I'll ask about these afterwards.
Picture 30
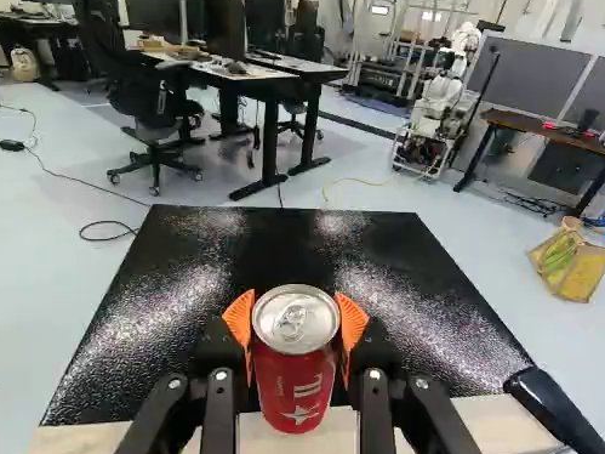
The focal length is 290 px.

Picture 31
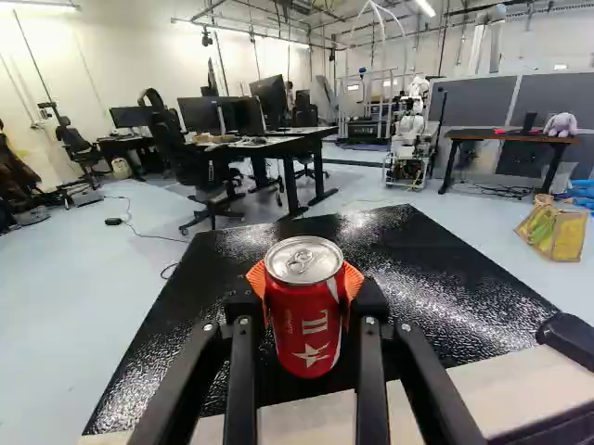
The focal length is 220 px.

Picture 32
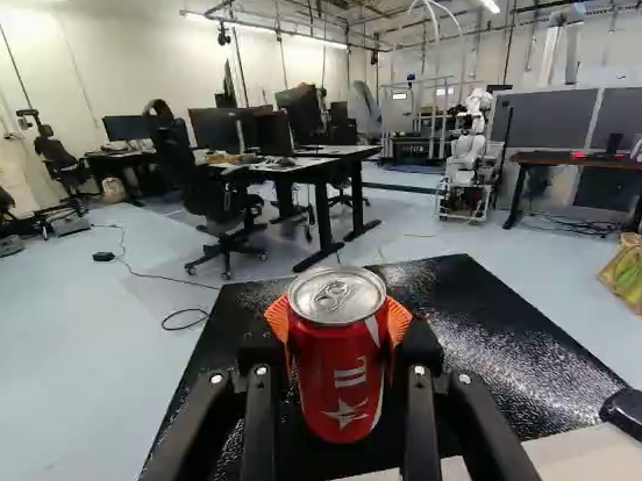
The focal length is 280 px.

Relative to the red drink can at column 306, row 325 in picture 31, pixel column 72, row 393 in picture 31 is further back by 762mm.
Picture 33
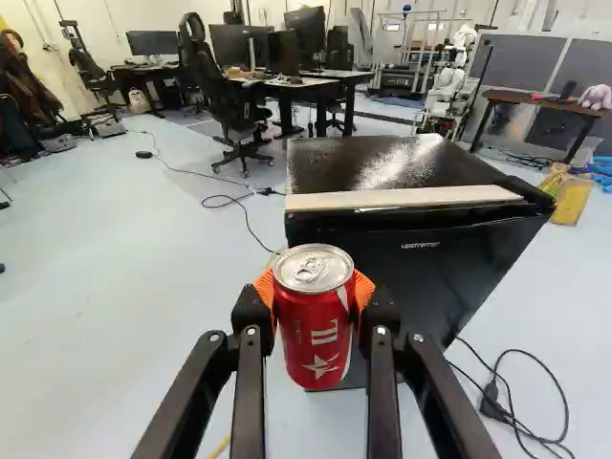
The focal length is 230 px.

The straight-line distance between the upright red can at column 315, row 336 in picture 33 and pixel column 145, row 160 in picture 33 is 3308mm.
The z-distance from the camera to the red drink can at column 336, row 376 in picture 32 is 148mm.
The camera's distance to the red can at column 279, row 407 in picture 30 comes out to 180mm.
